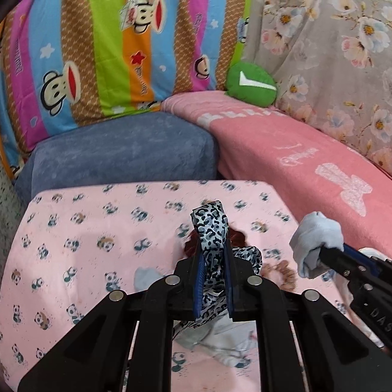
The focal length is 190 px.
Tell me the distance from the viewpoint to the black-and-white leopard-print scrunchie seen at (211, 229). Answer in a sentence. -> Relative to the camera, the black-and-white leopard-print scrunchie seen at (211, 229) sits at a depth of 11.9 cm.
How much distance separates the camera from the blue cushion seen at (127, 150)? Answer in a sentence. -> The z-distance from the camera to the blue cushion seen at (127, 150) is 56.6 cm.
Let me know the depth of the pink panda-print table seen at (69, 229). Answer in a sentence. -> The pink panda-print table seen at (69, 229) is at a depth of 31.1 cm.
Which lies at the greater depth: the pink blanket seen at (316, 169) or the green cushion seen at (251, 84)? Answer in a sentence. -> Checking the pink blanket seen at (316, 169) against the green cushion seen at (251, 84), the farther from the camera turns out to be the green cushion.
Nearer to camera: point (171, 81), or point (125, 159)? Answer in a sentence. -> Comparing point (171, 81) and point (125, 159), the smaller distance from the camera belongs to point (125, 159).
